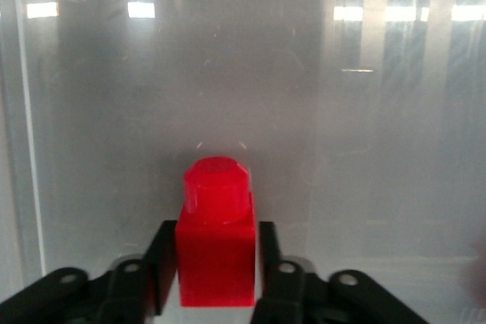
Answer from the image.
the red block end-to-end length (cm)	5.8
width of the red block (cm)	3.0
